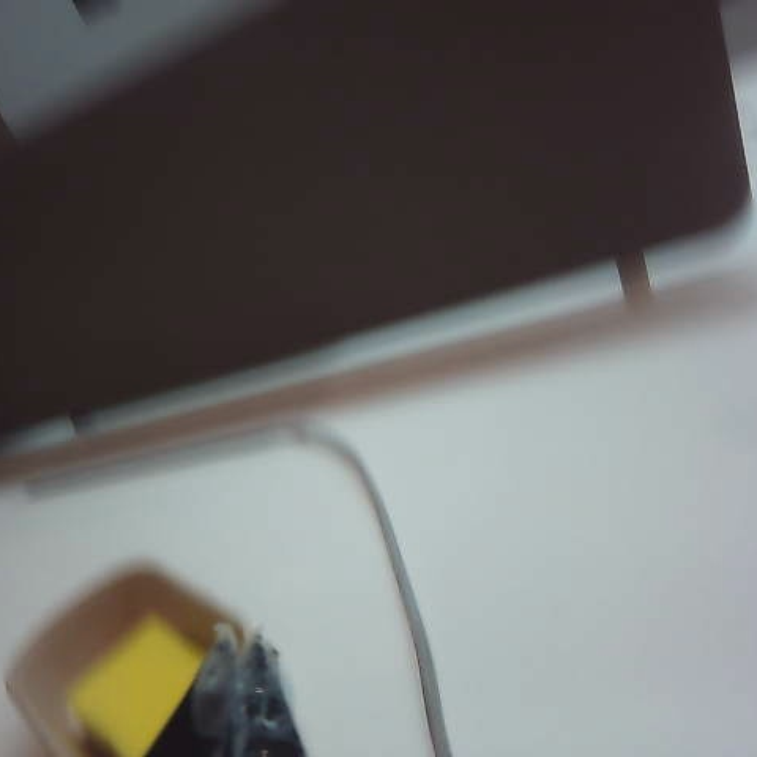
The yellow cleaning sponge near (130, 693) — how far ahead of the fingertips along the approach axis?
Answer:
0.192 m.
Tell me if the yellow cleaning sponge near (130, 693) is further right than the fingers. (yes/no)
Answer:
No.
